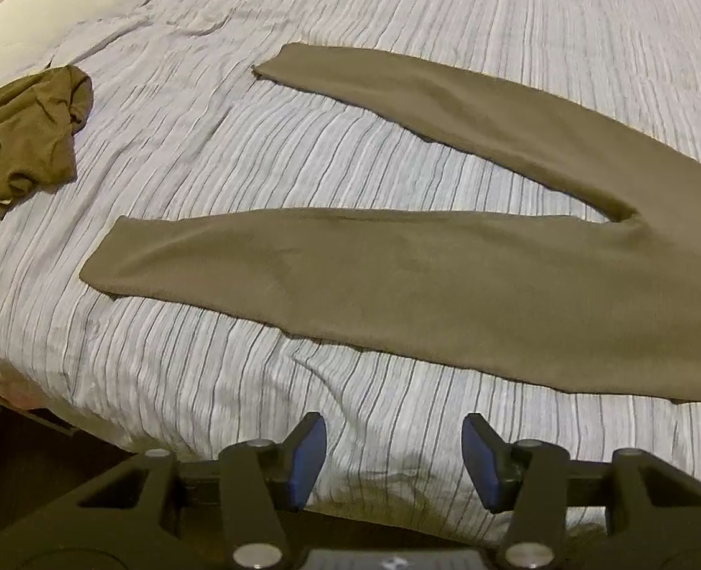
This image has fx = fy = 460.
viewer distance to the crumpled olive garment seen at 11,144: 55.6 cm
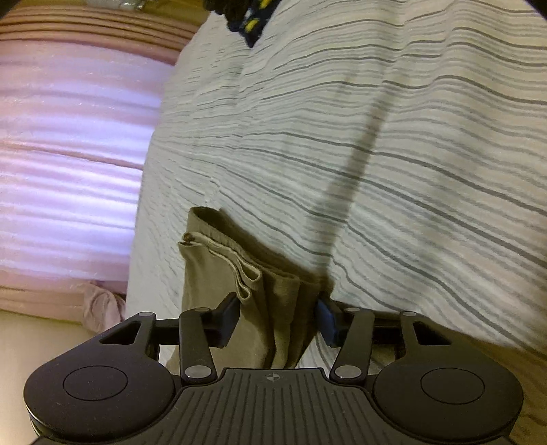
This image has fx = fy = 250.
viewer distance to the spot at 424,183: 10.2 cm
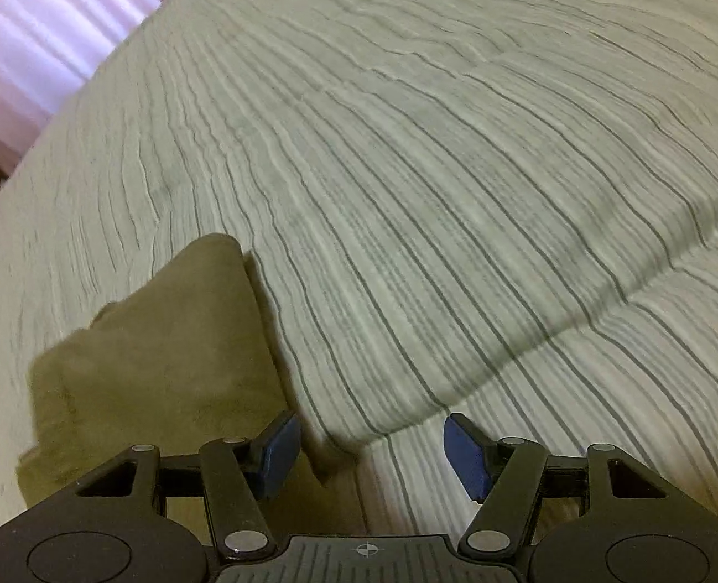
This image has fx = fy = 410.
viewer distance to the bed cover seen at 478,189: 20.1 cm
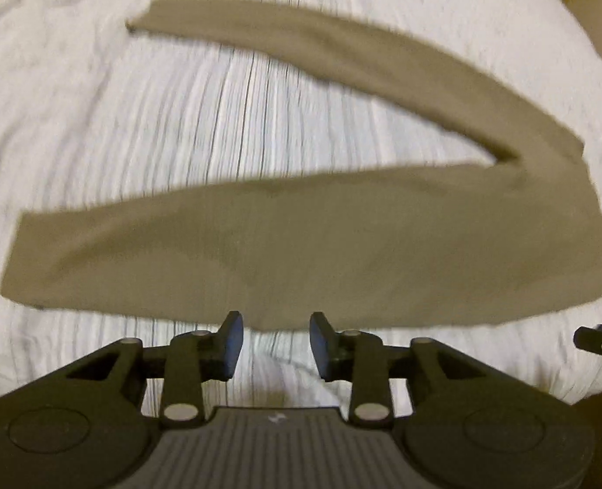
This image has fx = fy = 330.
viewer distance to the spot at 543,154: 38.2 cm
